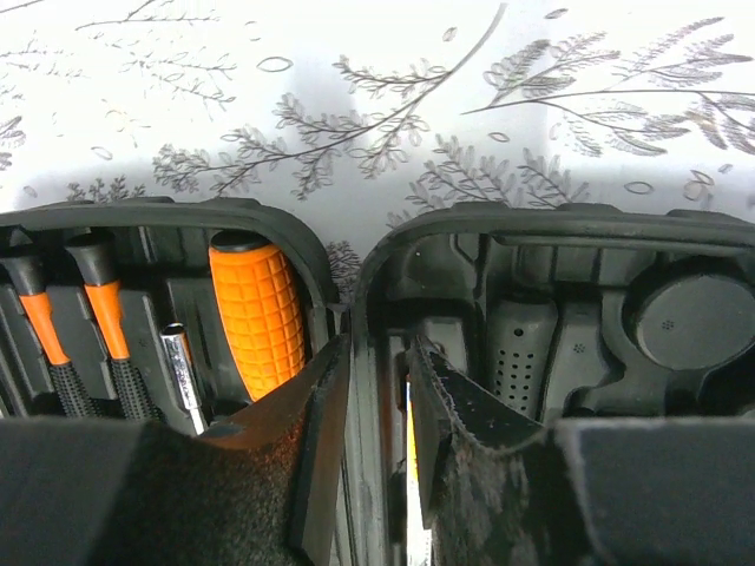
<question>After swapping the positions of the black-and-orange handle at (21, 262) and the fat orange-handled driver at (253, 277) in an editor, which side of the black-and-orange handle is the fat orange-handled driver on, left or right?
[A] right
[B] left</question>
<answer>[B] left</answer>
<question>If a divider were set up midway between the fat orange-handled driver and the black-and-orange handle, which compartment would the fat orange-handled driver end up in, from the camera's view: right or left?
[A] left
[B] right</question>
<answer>[B] right</answer>
